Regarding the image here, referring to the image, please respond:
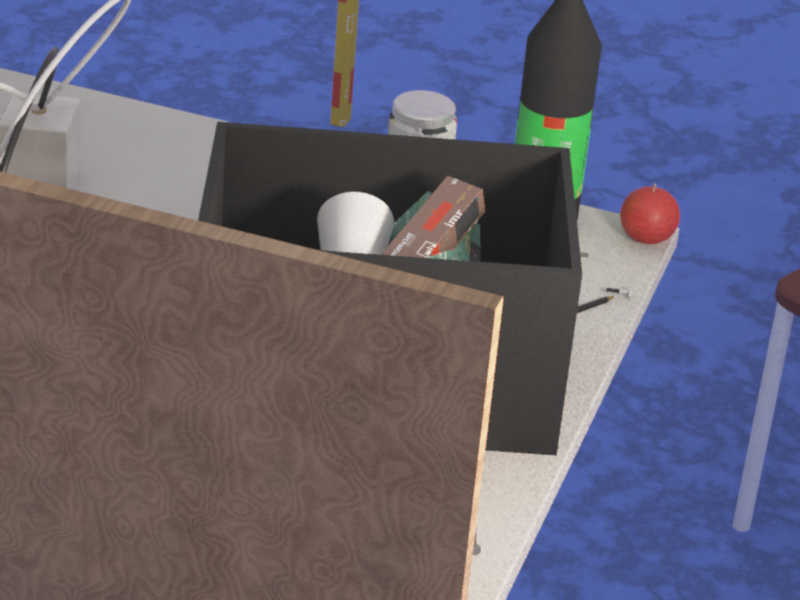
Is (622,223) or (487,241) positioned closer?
(487,241)

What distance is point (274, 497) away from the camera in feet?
5.869

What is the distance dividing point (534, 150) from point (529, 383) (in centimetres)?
28.3

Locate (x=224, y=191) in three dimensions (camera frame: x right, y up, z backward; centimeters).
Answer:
(-19.1, 11.8, -233.2)

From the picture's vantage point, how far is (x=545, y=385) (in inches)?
84.95

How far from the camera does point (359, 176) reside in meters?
2.319

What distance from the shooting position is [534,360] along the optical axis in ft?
7.026

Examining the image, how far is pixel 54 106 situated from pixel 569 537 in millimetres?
1263

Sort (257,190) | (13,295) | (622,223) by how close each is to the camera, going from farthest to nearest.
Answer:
(622,223) → (257,190) → (13,295)

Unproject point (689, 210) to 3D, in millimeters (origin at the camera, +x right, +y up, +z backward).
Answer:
(588, 182, -4350)

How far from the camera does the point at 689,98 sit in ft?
15.680

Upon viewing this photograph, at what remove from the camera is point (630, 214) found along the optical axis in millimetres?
2550

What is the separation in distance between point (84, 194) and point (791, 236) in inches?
109.17

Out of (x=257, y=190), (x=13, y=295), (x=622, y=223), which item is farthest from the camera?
(x=622, y=223)

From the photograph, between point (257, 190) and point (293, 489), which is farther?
point (257, 190)

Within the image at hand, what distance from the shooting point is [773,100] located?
4803 millimetres

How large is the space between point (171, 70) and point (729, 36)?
1.340 meters

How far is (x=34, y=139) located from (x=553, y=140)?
0.609 m

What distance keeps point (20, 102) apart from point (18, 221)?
2.789 ft

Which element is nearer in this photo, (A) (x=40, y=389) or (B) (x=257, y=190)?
(A) (x=40, y=389)

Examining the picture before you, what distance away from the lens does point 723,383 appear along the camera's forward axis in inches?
150.71

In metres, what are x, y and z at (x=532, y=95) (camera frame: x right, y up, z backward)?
(0.155, 0.239, -2.505)

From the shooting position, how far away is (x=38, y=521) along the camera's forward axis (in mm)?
1895
